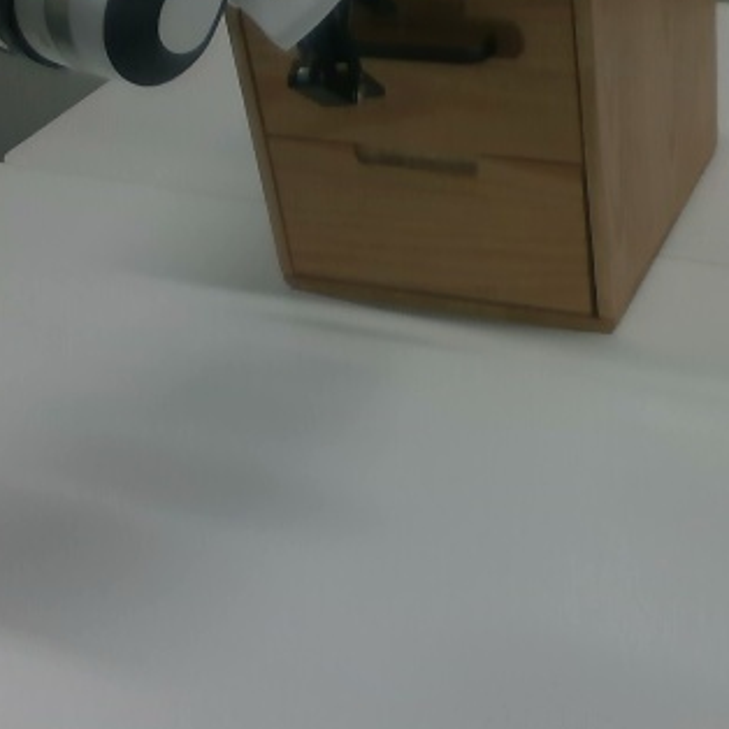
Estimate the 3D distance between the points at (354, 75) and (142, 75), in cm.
24.0
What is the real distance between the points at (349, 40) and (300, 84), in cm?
5.3
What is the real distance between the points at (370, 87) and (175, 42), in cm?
26.4
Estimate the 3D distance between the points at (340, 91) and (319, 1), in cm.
14.1
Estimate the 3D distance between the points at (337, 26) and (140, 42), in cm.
22.7
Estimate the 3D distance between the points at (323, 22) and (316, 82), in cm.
4.6
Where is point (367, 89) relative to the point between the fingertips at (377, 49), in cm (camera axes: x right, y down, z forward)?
-0.6, 3.5, -2.7
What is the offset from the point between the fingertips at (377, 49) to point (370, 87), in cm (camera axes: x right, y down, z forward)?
-0.4, 3.4, -3.1
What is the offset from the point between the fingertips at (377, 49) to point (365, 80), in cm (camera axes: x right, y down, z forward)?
-0.7, 3.0, -4.0
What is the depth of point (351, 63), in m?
1.059
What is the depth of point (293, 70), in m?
1.021
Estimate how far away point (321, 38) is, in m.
1.021
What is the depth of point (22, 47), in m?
0.887
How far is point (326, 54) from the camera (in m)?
1.056
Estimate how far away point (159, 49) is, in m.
0.842
